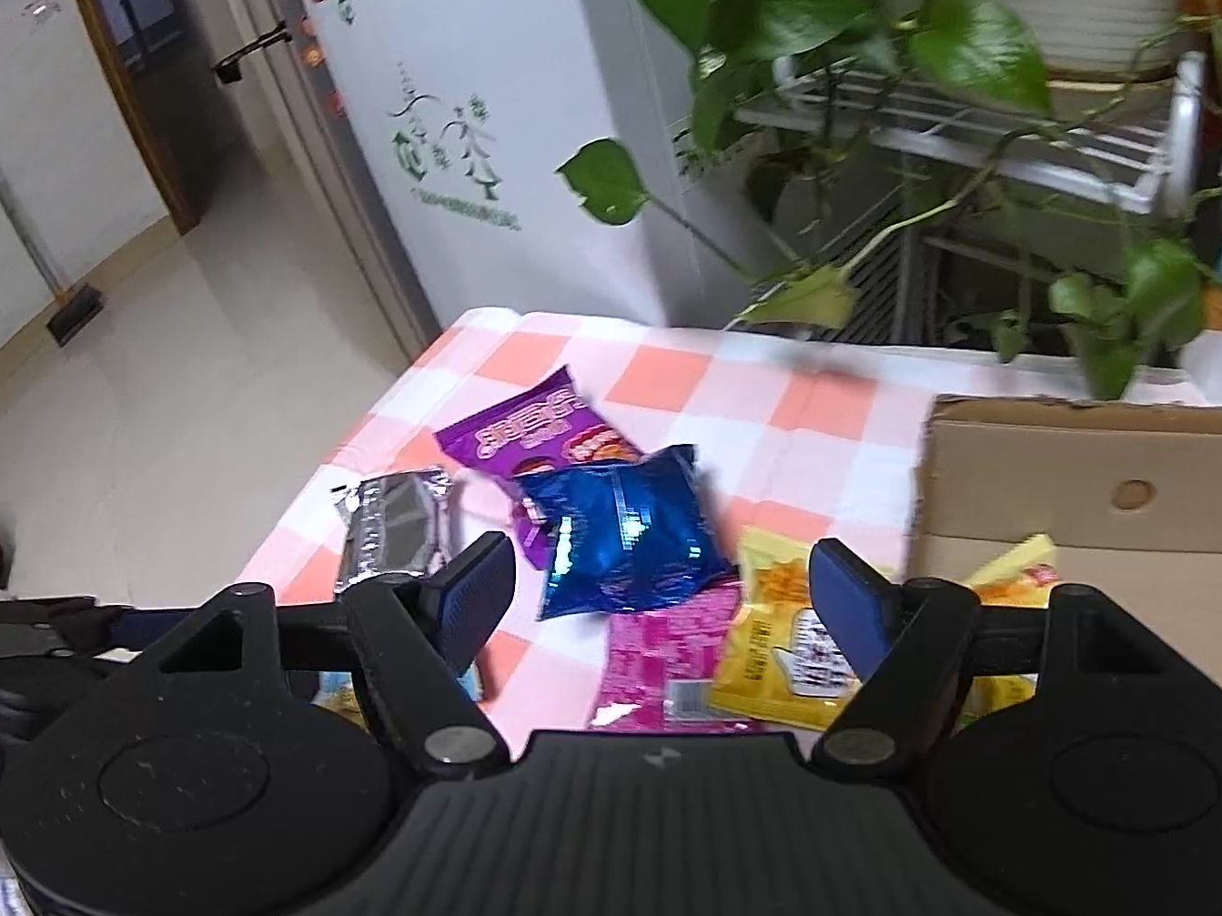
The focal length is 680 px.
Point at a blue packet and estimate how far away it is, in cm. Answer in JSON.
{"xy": [632, 534], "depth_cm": 27.6}
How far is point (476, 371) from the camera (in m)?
0.481
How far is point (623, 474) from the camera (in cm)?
29.2
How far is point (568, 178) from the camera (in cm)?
36.3
